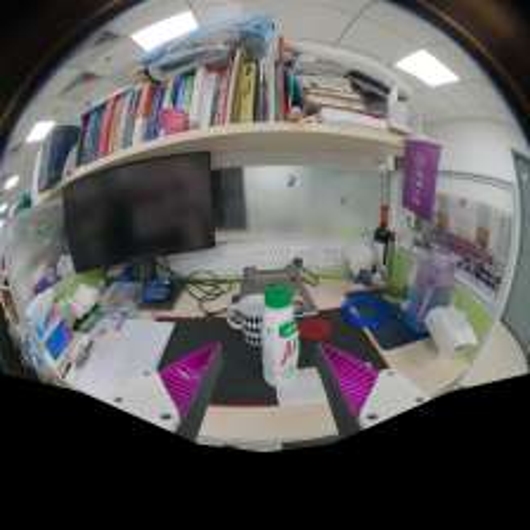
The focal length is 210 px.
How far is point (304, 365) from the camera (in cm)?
40.0
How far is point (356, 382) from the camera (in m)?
0.087
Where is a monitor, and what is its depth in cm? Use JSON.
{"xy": [154, 207], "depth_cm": 56.4}
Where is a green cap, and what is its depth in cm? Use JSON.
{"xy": [278, 296], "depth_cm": 30.3}
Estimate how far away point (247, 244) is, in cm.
73.8
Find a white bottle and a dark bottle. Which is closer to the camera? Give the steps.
White bottle: pixel (280, 344), depth ≈ 30.9 cm
Dark bottle: pixel (382, 235), depth ≈ 66.9 cm
Comparison: 30.9 < 66.9
Closer: white bottle
